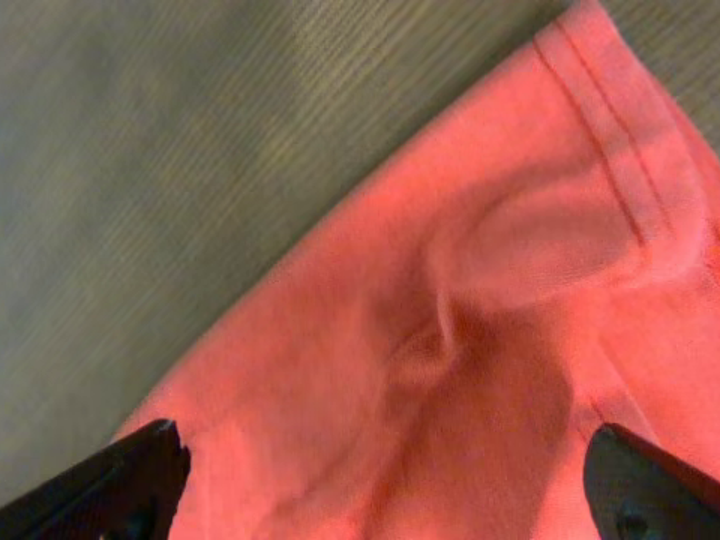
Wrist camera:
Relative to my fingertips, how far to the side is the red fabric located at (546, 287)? 38 mm to the right
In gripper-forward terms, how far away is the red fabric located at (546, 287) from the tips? 30 mm
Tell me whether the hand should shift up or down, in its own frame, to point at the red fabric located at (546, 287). up
